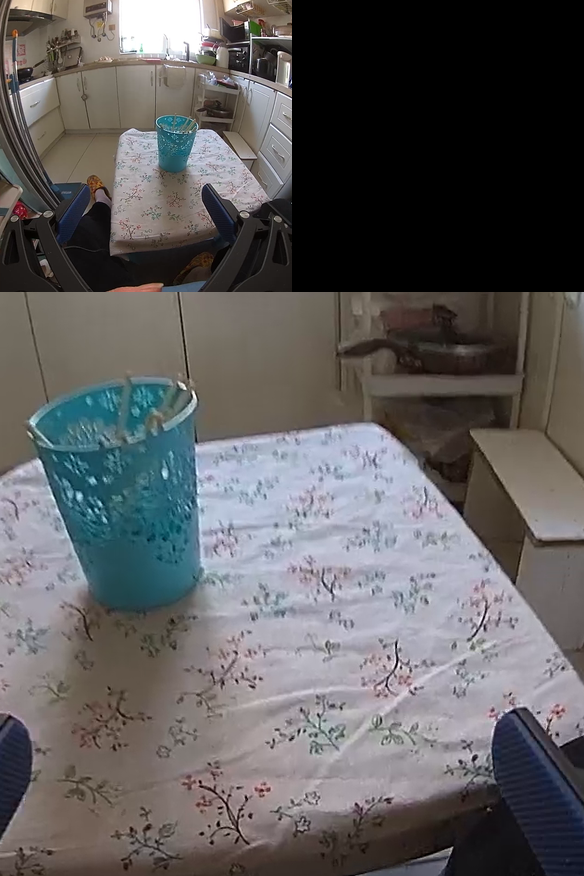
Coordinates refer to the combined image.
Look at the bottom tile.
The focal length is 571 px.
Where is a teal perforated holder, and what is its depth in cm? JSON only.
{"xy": [125, 498], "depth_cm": 39.6}
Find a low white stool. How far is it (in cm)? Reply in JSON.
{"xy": [548, 514], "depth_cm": 84.5}
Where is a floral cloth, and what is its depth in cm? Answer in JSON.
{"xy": [263, 663], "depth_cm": 41.5}
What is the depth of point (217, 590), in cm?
48.8
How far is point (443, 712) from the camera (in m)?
0.357
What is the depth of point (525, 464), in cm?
97.1
